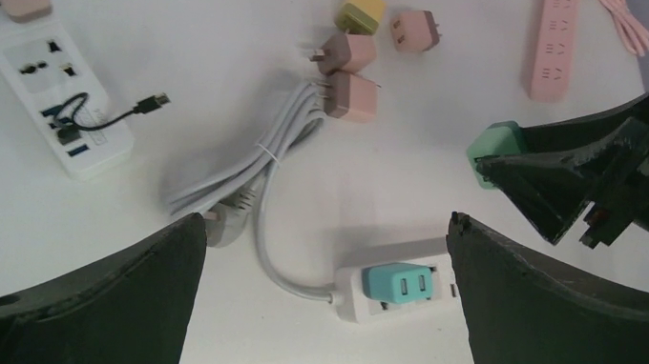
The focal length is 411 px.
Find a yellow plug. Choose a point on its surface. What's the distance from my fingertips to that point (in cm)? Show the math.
Where the fingertips would meet: pixel (325, 221), depth ≈ 14.9 cm
Yellow plug: pixel (360, 8), depth ≈ 41.7 cm
Forward = object depth − fingertip depth = 41.7 − 14.9 = 26.8 cm
Right of the fingertips ≈ 3.2 cm
Down from the fingertips ≈ -18.4 cm
Distance = √(forward² + right² + down²) = √(26.8² + 3.2² + (-18.4)²) = 32.7 cm
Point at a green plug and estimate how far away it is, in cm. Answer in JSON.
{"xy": [494, 142], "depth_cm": 31.8}
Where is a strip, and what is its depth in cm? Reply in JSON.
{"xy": [352, 300], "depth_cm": 34.9}
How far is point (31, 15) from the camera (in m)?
0.270
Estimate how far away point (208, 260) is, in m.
0.330
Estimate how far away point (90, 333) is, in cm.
7.7
